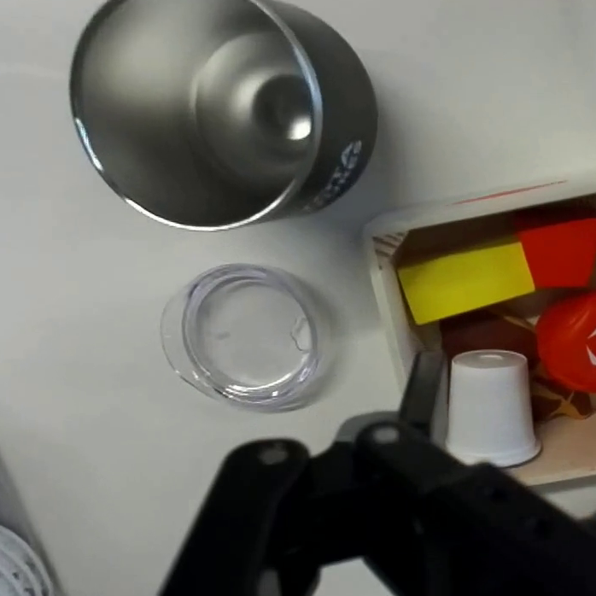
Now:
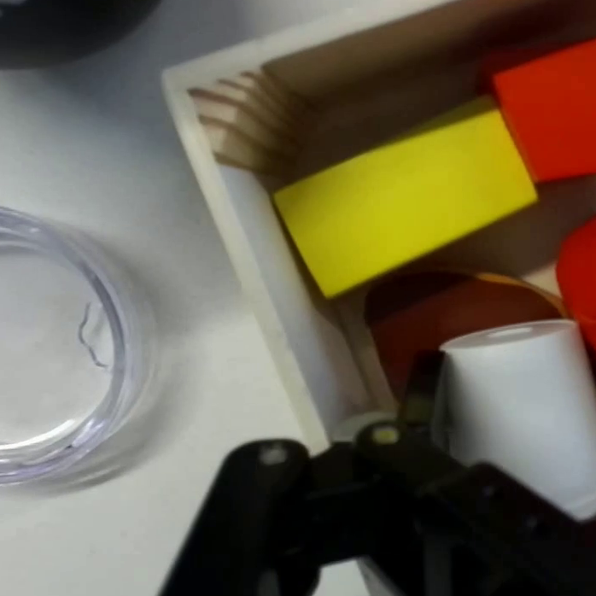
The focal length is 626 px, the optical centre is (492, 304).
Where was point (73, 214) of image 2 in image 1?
[293, 268]
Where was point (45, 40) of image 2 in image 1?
[311, 213]
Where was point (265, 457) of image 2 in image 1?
on the gripper
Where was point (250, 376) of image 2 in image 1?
[377, 363]
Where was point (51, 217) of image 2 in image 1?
[281, 268]
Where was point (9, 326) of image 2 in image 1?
[254, 323]
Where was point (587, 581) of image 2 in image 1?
on the gripper
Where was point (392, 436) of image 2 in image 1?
on the gripper
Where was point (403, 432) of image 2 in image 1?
on the gripper
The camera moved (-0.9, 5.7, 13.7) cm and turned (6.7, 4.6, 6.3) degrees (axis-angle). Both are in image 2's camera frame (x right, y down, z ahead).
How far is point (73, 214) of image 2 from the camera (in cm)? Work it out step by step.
In image 1: (293, 268)
Lens distortion: small
Without the rotation = (293, 268) rotated by (-6.7, -4.6, -6.3) degrees = (237, 367)
Disparity in x = 237 - 73 = 164 px
Pixels from centre = 237 - 492 = -255 px
Depth = (focal length * move right - pixels from centre * move ahead) / disparity = (626 * (-0.9) - (-255) * 13.7) / 164 = (-563.4 - (-3493.5)) / 164 = 2930.1 / 164 = 17.9 cm
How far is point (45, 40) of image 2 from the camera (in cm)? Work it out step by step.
In image 1: (311, 213)
Lens distortion: small
Without the rotation = (311, 213) rotated by (-6.7, -4.6, -6.3) degrees = (252, 309)
Disparity in y = 309 - 40 = 269 px
Pixels from centre = 309 - 304 = 5 px
Depth = (focal length * move down - pixels from centre * move ahead) / disparity = (626 * 5.7 - 5 * 13.7) / 269 = (3568.2 - 68.5) / 269 = 3499.7 / 269 = 13.0 cm
